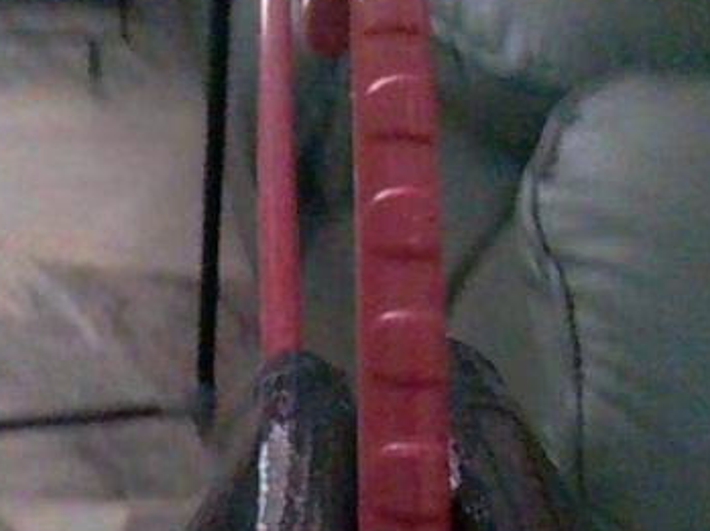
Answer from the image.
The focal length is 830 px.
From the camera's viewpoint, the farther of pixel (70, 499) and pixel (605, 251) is pixel (70, 499).
